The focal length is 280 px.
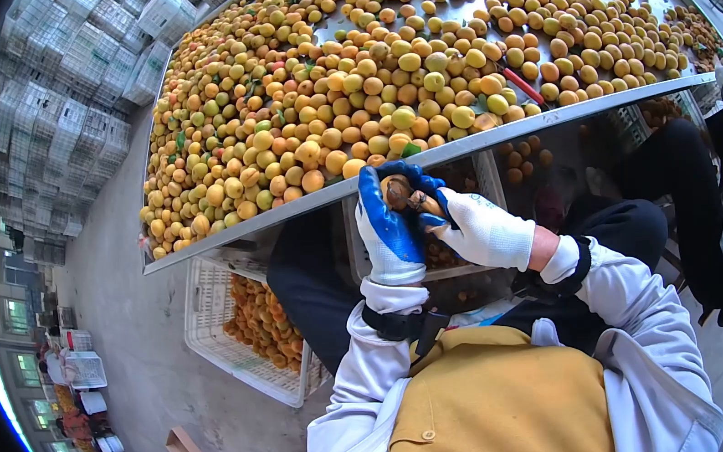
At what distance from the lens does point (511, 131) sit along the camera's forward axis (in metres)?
0.385

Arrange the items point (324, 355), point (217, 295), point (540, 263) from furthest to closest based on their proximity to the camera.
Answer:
point (217, 295) > point (324, 355) > point (540, 263)

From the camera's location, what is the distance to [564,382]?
0.196 meters

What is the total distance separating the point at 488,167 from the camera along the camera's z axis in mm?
569

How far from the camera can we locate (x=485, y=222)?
272 mm

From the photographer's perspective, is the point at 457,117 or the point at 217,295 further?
the point at 217,295

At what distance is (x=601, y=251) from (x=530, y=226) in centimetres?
10.1

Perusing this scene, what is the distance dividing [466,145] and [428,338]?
292mm

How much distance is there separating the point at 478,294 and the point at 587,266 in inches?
21.78

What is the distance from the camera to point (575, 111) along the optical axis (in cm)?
34.0

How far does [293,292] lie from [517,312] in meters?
0.428

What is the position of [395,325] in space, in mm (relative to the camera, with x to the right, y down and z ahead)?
(39, 119, 320)

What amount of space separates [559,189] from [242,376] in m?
1.127

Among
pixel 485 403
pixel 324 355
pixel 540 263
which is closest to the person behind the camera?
pixel 485 403

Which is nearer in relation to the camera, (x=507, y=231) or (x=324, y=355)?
(x=507, y=231)

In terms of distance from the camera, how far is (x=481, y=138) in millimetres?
400

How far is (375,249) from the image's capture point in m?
0.320

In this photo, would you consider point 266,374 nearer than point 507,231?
No

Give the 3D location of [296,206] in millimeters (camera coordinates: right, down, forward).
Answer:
(-118, -35, 497)

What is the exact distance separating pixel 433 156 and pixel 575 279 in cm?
28.1

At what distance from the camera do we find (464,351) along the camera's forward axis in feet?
1.089

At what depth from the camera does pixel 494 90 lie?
0.403 m

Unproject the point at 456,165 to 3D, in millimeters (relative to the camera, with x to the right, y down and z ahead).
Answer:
(308, -196, 855)
